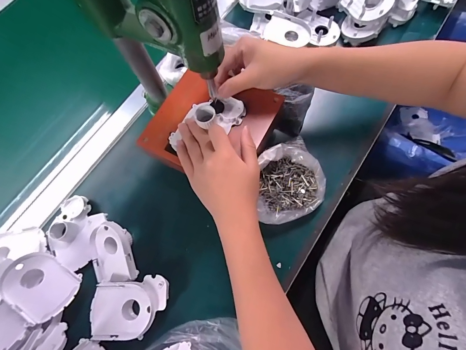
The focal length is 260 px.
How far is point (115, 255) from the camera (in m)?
0.328
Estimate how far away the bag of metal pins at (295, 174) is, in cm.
36.0
